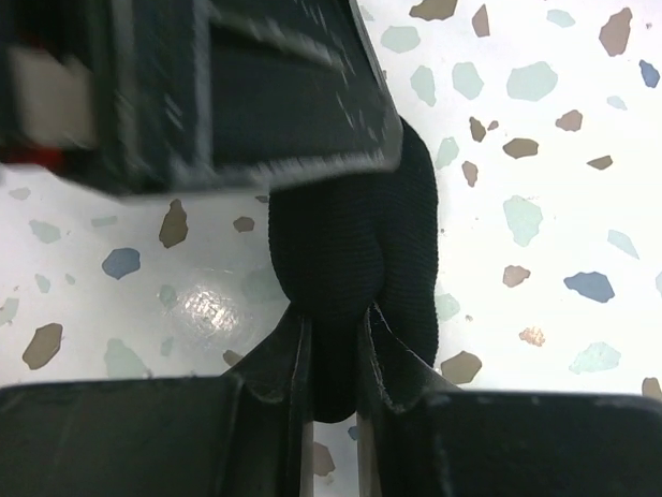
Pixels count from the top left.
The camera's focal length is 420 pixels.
Tell me the distance from the viewpoint to the spot at x=70, y=351. Reply in plain English.
Answer: Around 16.9 cm.
In this image, is the spot at x=184, y=256 over 7 cm away from the camera? Answer yes or no.
Answer: yes
Depth estimate for the spot at x=390, y=235, please. Reply in plain English.
Answer: That's 12.4 cm.
How far is the spot at x=248, y=323 from me, looking through this camera? Reply in plain English.
Answer: It's 16.7 cm away.
Next, the distance between the spot at x=558, y=131 and the spot at x=645, y=29. Reply in plain English.
Answer: It's about 5.5 cm.
how far the spot at x=184, y=256 from the spot at x=70, y=351
Reply in plain English.
Answer: My estimate is 6.0 cm.
how far away is the spot at x=215, y=253 from the spot at x=248, y=323
Reply in plain English.
Answer: It's about 3.1 cm.
